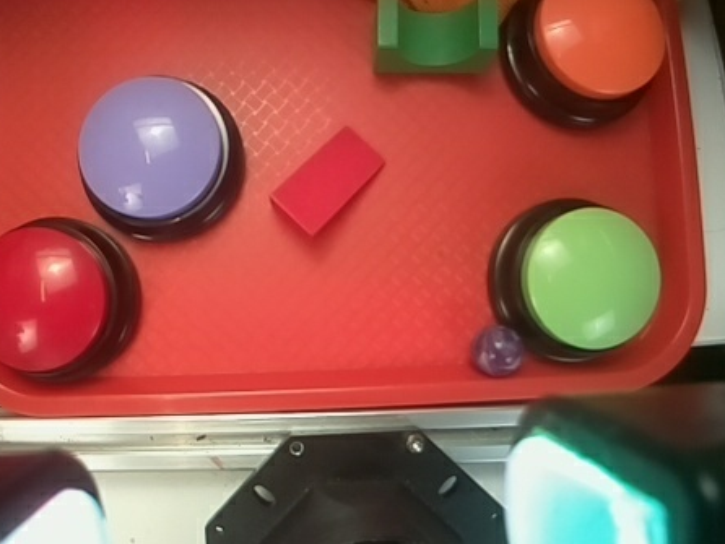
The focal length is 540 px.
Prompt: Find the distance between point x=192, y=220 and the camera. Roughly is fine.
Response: 0.27m

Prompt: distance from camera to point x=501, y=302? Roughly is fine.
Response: 0.29m

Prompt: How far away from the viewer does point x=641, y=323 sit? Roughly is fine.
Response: 0.27m

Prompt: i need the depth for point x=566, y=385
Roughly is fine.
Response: 0.29m

